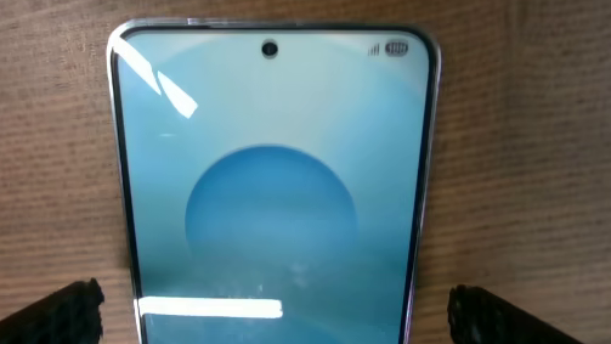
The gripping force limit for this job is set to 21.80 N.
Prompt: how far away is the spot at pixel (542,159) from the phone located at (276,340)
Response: 8.3 cm

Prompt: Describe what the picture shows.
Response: A smartphone with a light blue screen showing a darker blue circle lies on a brown wood-grain surface, with dark gripper fingertips at the lower left and right edges.

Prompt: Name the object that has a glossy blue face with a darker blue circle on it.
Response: A smartphone

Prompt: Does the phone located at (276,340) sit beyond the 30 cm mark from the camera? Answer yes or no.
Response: no

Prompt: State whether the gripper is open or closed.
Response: The gripper is open, with its two dark fingers far apart.

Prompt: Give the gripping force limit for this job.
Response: 21.80 N

